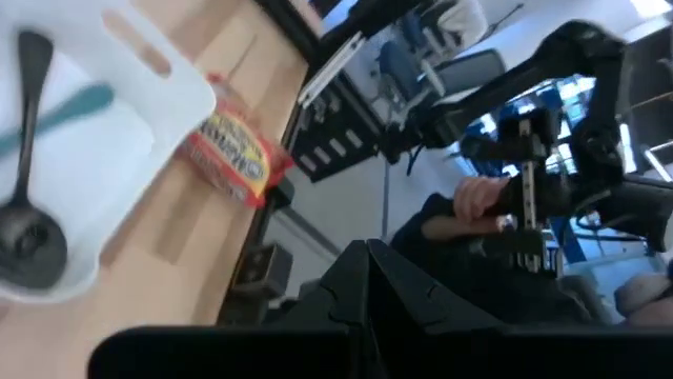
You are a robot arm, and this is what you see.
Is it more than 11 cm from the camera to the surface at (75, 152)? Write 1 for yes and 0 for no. 1
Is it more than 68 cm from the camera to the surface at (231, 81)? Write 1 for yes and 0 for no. 0
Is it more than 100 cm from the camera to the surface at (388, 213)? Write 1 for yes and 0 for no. 1
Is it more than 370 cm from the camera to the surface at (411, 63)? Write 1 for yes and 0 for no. 0
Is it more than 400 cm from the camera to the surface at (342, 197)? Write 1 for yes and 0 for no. 0
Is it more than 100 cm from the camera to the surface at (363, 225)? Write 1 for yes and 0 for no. 1
